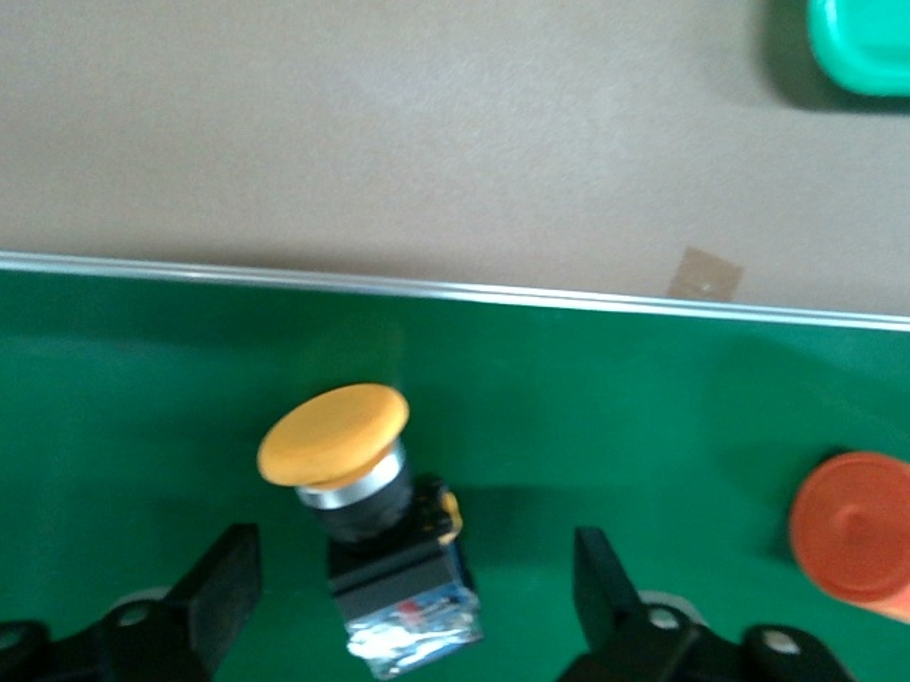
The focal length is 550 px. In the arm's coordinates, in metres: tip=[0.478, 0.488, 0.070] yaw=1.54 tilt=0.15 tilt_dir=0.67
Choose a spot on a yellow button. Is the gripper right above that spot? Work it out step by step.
Yellow button: at (373, 534)
Going straight down, the gripper lands at: (422, 543)
Gap right in the image ≈ -0.013 m
Gap up in the image ≈ 0.006 m
Image right, in the arm's axes = (cos(yaw), sin(yaw)) = (cos(1.54), sin(1.54)) = (0.031, 1.000)
Image up, in the arm's axes = (-sin(yaw), cos(yaw)) = (-1.000, 0.031)
Move = gap right * image right + gap up * image up = -0.013 * (0.031, 1.000) + 0.006 * (-1.000, 0.031) = (-0.006, -0.013) m
Target = tip + move = (0.478, 0.488) + (-0.006, -0.013) = (0.472, 0.475) m
Length of the move = sqrt((-0.006)^2 + (-0.013)^2) = 0.014 m
Lined up (within 0.02 m)? 0.014 < 0.02, so yes
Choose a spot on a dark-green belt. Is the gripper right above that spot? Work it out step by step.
Dark-green belt: at (141, 412)
Going straight down, the gripper lands at: (422, 543)
Gap right in the image ≈ -0.076 m
Gap up in the image ≈ 0.043 m
Image right, in the arm's axes = (cos(yaw), sin(yaw)) = (cos(1.54), sin(1.54)) = (0.031, 1.000)
Image up, in the arm's axes = (-sin(yaw), cos(yaw)) = (-1.000, 0.031)
Move = gap right * image right + gap up * image up = -0.076 * (0.031, 1.000) + 0.043 * (-1.000, 0.031) = (-0.045, -0.075) m
Target = tip + move = (0.478, 0.488) + (-0.045, -0.075) = (0.433, 0.413) m
Length of the move = sqrt((-0.045)^2 + (-0.075)^2) = 0.087 m
Lined up (within 0.02 m)? 0.087 >= 0.02, so no
